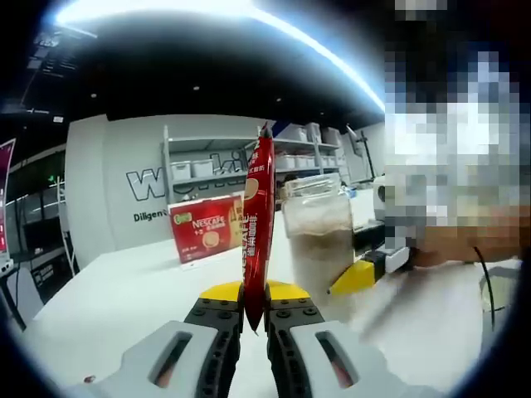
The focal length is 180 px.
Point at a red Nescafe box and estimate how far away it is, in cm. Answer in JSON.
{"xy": [203, 225], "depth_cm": 51.0}
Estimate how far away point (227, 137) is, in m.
2.459
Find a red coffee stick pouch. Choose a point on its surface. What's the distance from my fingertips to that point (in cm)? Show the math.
Where the fingertips would meet: pixel (255, 267), depth ≈ 12.4 cm
Red coffee stick pouch: pixel (259, 224), depth ≈ 9.4 cm
Forward = object depth - fingertip depth = 9.4 - 12.4 = -3.0 cm
Right of the fingertips ≈ 0.3 cm
Down from the fingertips ≈ -3.7 cm
Straight-line distance = √(forward² + right² + down²) = √((-3.0)² + 0.3² + (-3.7)²) = 4.8 cm
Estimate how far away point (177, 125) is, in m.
2.523
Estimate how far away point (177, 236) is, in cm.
46.4
